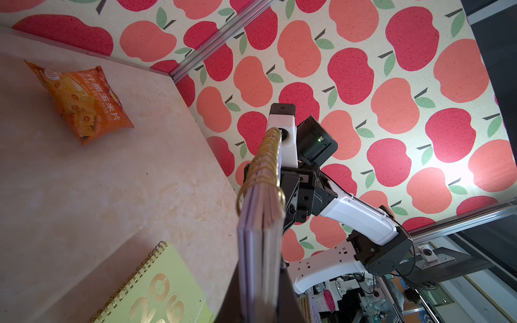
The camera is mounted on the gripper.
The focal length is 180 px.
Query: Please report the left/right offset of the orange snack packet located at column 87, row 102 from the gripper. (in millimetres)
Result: 301 left
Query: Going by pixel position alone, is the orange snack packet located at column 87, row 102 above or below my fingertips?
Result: Above.
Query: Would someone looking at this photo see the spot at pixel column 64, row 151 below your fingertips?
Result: No.
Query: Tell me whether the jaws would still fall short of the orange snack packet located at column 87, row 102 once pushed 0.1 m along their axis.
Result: Yes.
